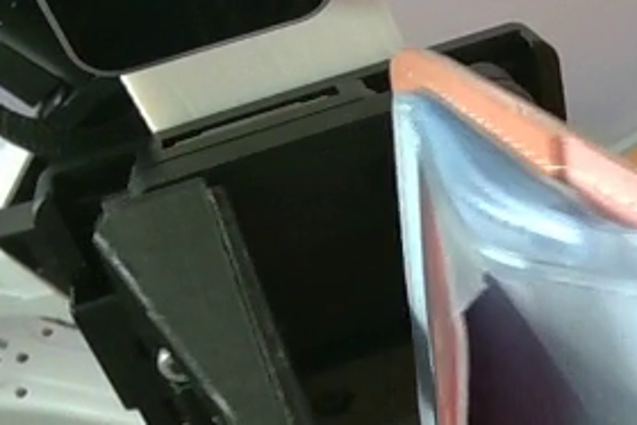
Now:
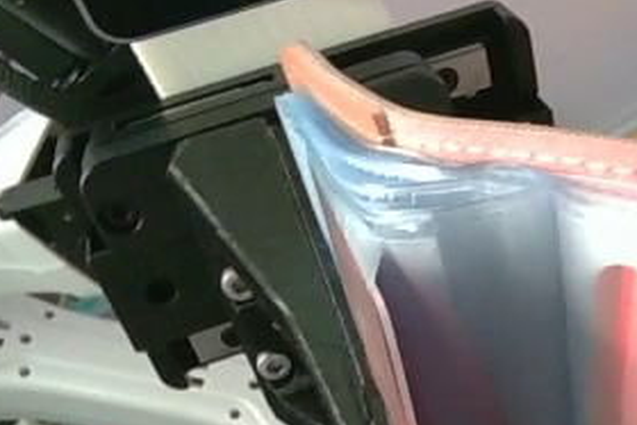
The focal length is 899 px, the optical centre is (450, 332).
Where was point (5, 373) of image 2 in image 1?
[2, 394]
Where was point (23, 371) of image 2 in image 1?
[20, 392]
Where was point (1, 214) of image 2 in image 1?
out of view
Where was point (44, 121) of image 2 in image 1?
[23, 150]
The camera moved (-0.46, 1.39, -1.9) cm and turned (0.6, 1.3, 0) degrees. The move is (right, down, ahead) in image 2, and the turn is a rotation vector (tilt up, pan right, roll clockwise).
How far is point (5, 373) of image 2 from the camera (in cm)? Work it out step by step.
Match in image 1: (2, 394)
Lens distortion: small
Corrected for the turn = (2, 394) rotated by (-0.6, -1.3, 0) degrees = (-24, 404)
Shift in y = 404 − 373 = 31 px
Pixels from centre = 404 − 332 = 72 px
Depth = (focal length × move down − pixels from centre × move ahead) / shift = (899 × 1.39 − 72 × (-1.9)) / 31 = (1249.61 − (-136.8)) / 31 = 1386.41 / 31 = 44.7 cm
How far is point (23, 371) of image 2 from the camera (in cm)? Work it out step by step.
Match in image 1: (20, 392)
Lens distortion: small
Corrected for the turn = (20, 392) rotated by (-0.6, -1.3, 0) degrees = (-6, 402)
Shift in y = 402 − 371 = 31 px
Pixels from centre = 402 − 332 = 70 px
Depth = (focal length × move down − pixels from centre × move ahead) / shift = (899 × 1.39 − 70 × (-1.9)) / 31 = (1249.61 − (-133)) / 31 = 1382.61 / 31 = 44.6 cm
